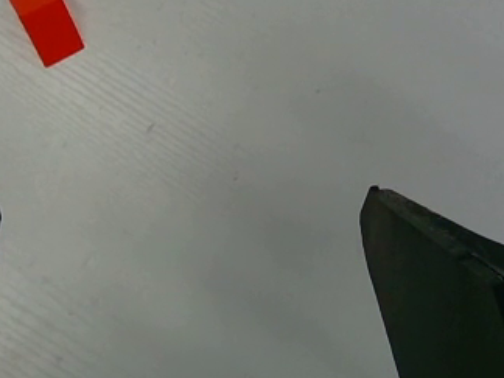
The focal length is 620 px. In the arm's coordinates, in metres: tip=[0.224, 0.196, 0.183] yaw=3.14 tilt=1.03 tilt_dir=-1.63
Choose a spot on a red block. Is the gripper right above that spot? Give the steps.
Red block: pixel (41, 8)
Spot straight below the gripper: (152, 212)
Error right in the picture ≈ -0.059 m
Error up in the picture ≈ 0.105 m
Picture right, in the arm's axes = (cos(yaw), sin(yaw)) = (cos(3.14), sin(3.14)) = (-1.000, 0.002)
Picture up, in the arm's axes = (-sin(yaw), cos(yaw)) = (-0.002, -1.000)
Move = error right × picture right + error up × picture up = -0.059 × (-1.000, 0.002) + 0.105 × (-0.002, -1.000) = (0.059, -0.105) m
New position = tip + move = (0.224, 0.196) + (0.059, -0.105) = (0.283, 0.091) m
Length of the move = √(0.059² + (-0.105)²) = 0.120 m
Lined up (within 0.02 m)? 0.120 ≥ 0.02, so no
